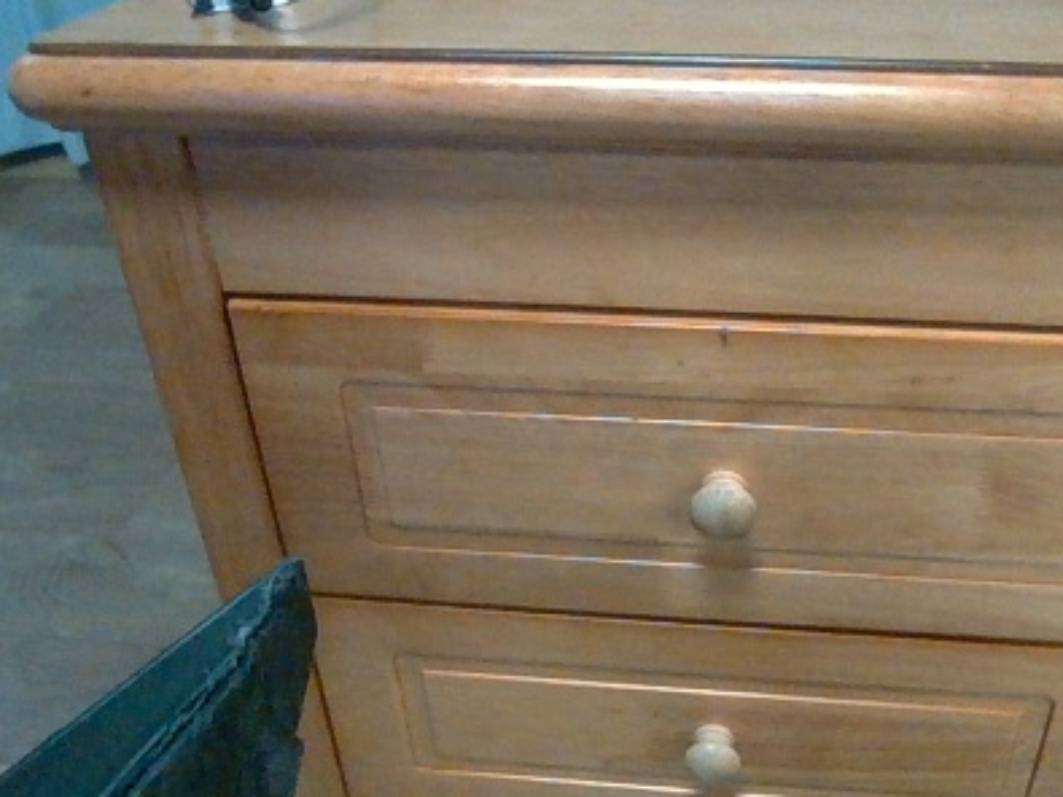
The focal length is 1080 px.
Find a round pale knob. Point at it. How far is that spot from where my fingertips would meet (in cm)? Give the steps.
Where the fingertips would meet: pixel (729, 587), depth ≈ 10.0 cm
Round pale knob: pixel (719, 502), depth ≈ 40.0 cm
Ahead = object depth - fingertip depth = 40.0 - 10.0 = 30.0 cm
Right of the fingertips ≈ 2.0 cm
Down from the fingertips ≈ 3.5 cm
Straight-line distance = sqrt(ahead^2 + right^2 + down^2) = sqrt(30.0^2 + 2.0^2 + 3.5^2) = 30.3 cm
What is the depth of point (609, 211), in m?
0.362
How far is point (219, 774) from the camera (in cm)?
7.9
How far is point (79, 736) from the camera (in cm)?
7.2
